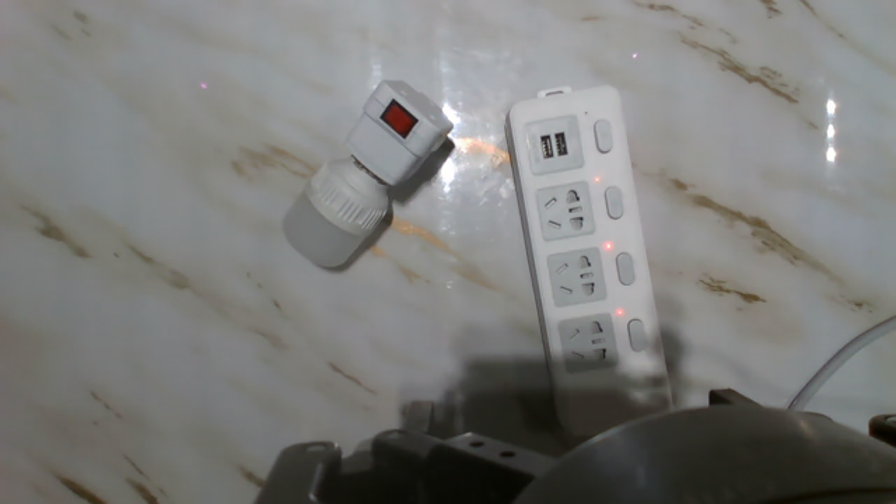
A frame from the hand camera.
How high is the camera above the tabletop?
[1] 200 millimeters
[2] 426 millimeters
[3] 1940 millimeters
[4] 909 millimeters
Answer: [2]
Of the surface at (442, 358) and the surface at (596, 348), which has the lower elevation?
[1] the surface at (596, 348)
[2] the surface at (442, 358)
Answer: [2]
